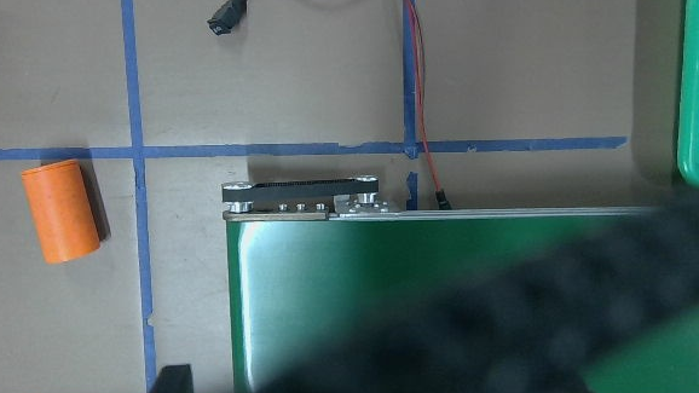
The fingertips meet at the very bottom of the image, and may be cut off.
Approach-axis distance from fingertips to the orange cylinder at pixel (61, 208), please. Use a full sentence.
The orange cylinder at pixel (61, 208) lies ahead of the gripper tips, along the gripper axis, by 30.7 cm.
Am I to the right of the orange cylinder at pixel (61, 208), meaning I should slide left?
yep
